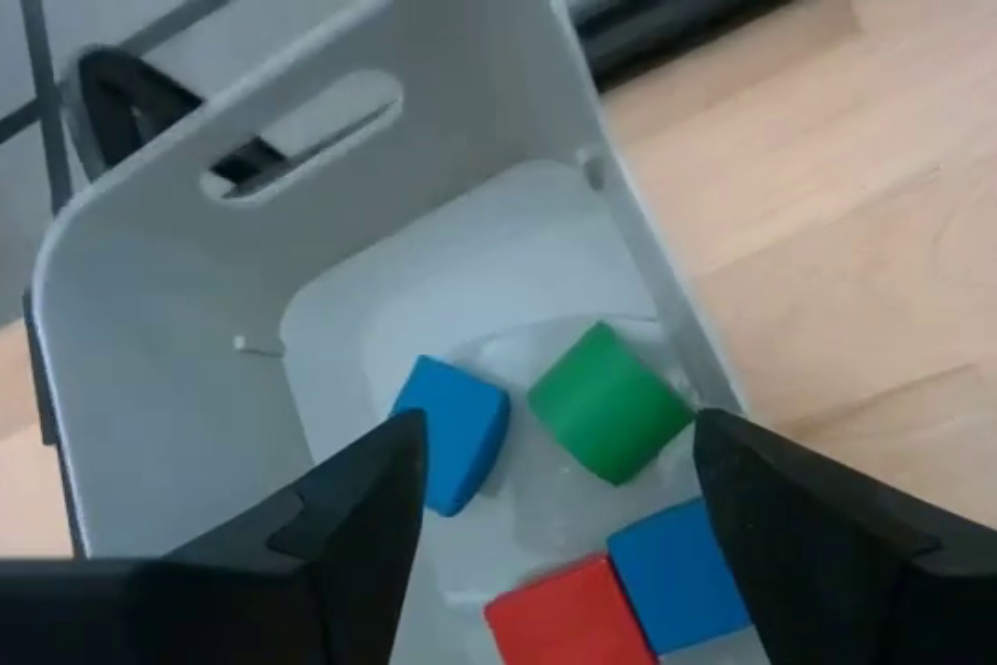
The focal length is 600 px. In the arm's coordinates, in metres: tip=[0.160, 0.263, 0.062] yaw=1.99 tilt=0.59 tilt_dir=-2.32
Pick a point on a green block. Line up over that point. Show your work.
Green block: at (608, 399)
Where the gripper would land: (587, 445)
Error right in the picture: about 0.005 m
Error up in the picture: about 0.012 m
Picture right, in the arm's axes = (cos(yaw), sin(yaw)) = (cos(1.99), sin(1.99)) = (-0.407, 0.913)
Picture up, in the arm's axes = (-sin(yaw), cos(yaw)) = (-0.913, -0.407)
Move = error right * picture right + error up * picture up = 0.005 * (-0.407, 0.913) + 0.012 * (-0.913, -0.407) = (-0.013, 0.000) m
New position = tip + move = (0.160, 0.263) + (-0.013, 0.000) = (0.147, 0.263) m
Distance to move = sqrt((-0.013)^2 + 0.000^2) = 0.013 m
Already lined up (within 0.02 m)? 0.013 < 0.02, so yes
